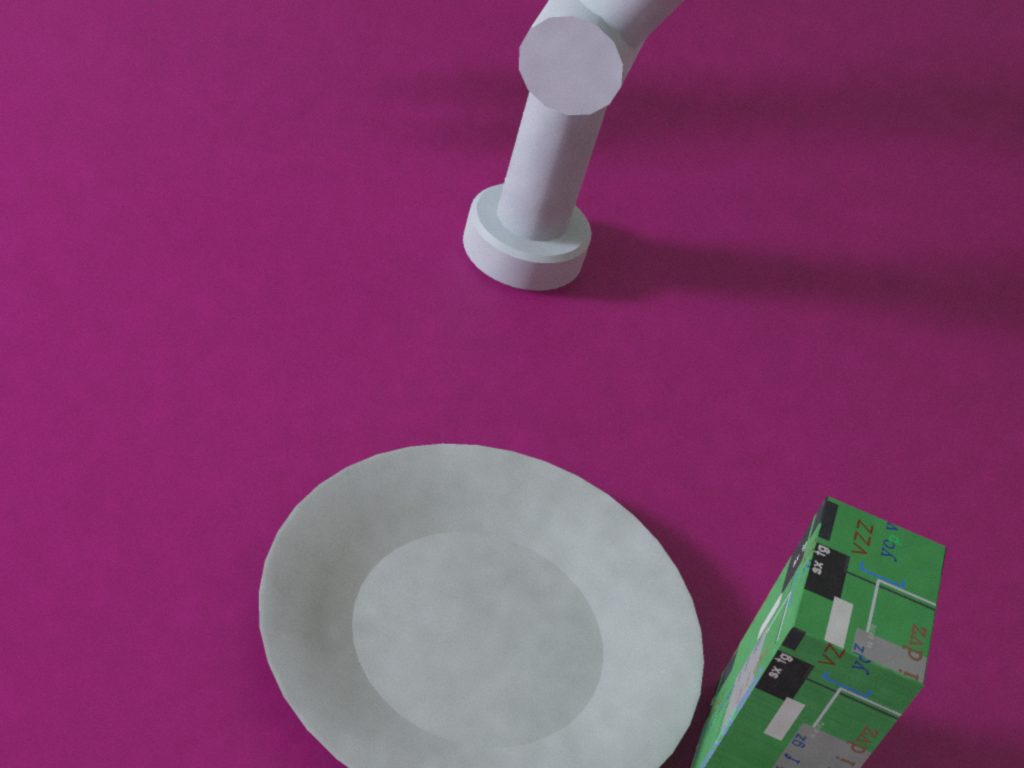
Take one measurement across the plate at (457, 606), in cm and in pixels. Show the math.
Real size ≈ 25.8 cm
Edges: (259, 606), (693, 606)
Size in the image = 693 − 259 = 434 px
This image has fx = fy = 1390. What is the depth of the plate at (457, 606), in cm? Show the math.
Depth = focal length × real size ÷ size in the image = 1390 × 25.8 ÷ 434 = 82.6 cm
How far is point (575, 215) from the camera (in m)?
1.070
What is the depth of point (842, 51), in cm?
143.2
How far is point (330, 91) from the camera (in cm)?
117.5
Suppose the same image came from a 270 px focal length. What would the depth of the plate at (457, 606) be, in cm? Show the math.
Depth = focal length × real size ÷ size in the image = 270 × 25.8 ÷ 434 = 16.1 cm
